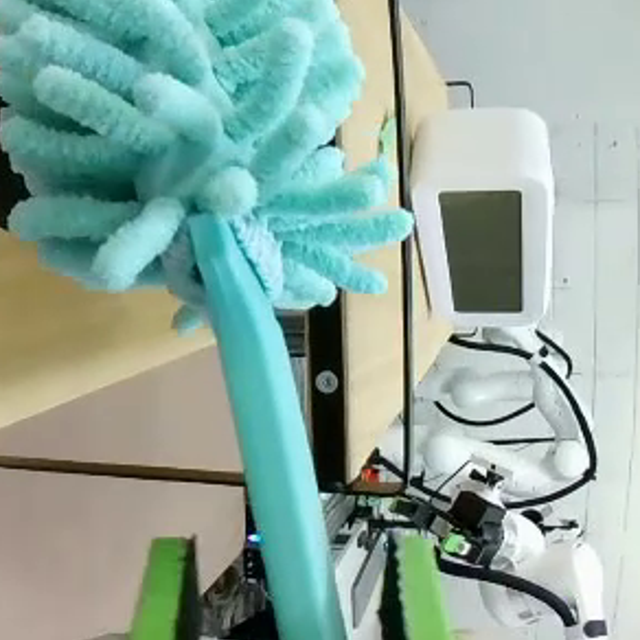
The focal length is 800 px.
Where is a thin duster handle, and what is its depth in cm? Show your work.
Location: (275, 446)
Edges: (261, 543), (323, 530)
Size in the image = √((323 - 261)² + (543 - 530)²) = 63 px
True size ≈ 1.1 cm
Depth = focal length × true size / size in the image = 800 × 1.1 / 63 = 14.0 cm
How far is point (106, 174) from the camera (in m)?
0.145
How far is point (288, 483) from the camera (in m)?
0.130
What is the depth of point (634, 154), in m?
3.148
